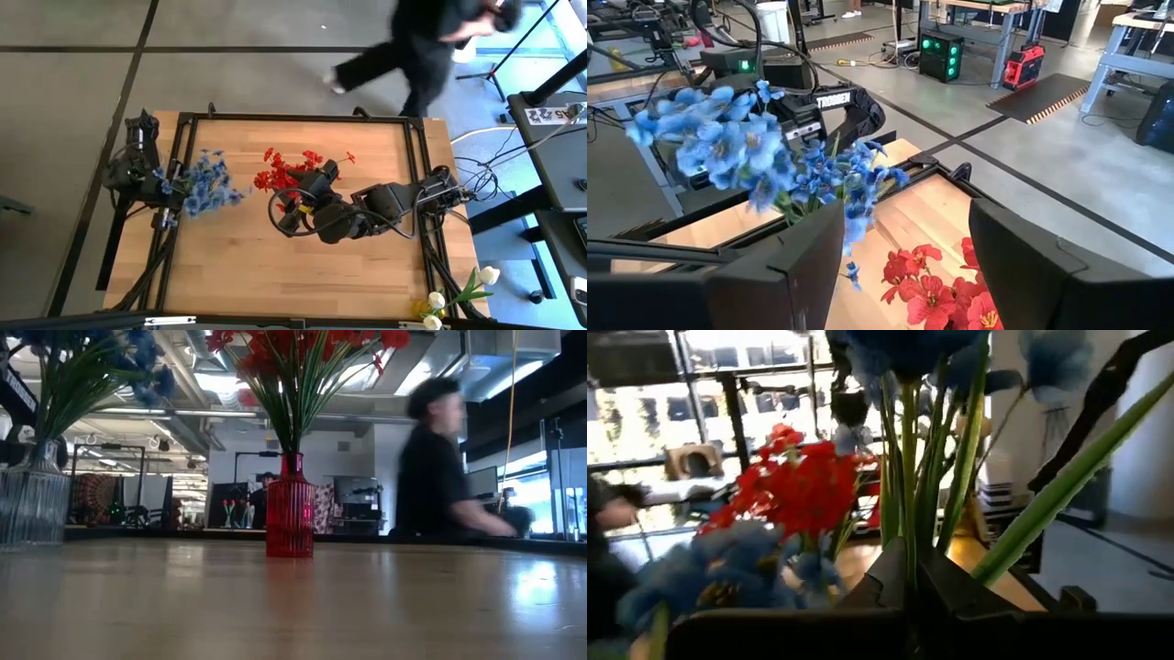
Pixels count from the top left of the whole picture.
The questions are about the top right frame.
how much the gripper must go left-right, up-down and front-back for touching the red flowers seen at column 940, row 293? Travel 1 inch right, 4 inches down and 2 inches forward.
